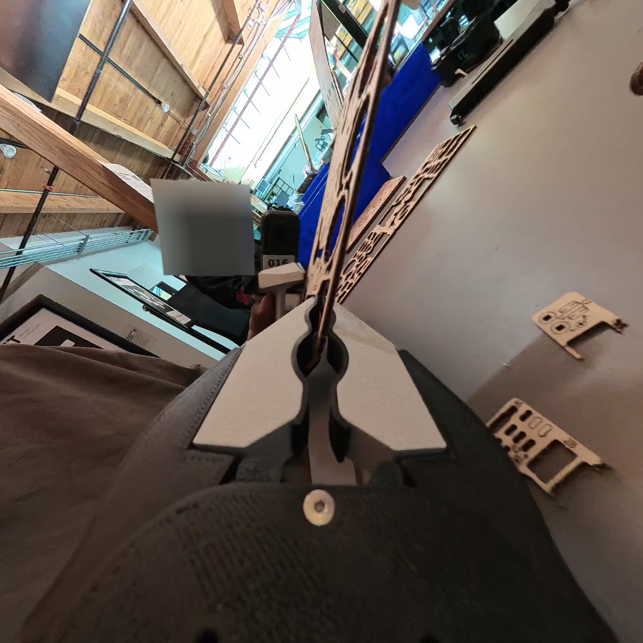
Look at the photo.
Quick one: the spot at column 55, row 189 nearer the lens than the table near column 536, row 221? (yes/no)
No
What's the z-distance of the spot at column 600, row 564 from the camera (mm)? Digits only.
83
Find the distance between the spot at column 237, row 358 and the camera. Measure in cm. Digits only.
9.0
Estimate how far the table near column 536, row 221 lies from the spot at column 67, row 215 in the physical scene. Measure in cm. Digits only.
532.8
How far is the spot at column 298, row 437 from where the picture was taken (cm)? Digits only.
7.4
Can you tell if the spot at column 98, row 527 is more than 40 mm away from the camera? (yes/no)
Yes
